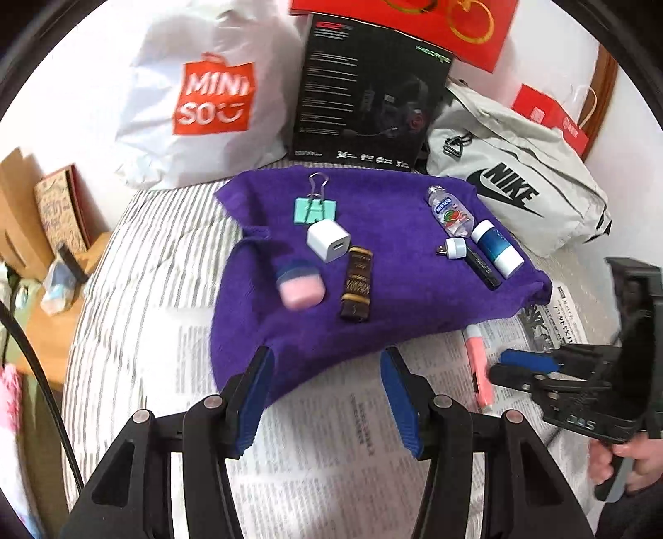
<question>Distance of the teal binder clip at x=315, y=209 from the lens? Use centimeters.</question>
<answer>25.5 centimetres</answer>
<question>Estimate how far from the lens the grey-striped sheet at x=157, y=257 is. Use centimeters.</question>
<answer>21.3 centimetres</answer>
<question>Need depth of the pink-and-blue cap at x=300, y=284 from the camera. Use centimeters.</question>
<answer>19.3 centimetres</answer>
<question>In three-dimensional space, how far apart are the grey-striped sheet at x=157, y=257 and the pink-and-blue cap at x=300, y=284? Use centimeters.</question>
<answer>15.3 centimetres</answer>
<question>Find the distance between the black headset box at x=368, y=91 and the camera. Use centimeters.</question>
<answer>26.8 centimetres</answer>
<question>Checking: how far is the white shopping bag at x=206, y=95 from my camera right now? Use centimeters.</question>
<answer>18.1 centimetres</answer>
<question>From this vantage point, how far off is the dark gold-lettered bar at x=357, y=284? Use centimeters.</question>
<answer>21.1 centimetres</answer>
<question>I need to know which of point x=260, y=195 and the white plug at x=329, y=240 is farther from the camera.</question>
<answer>point x=260, y=195</answer>
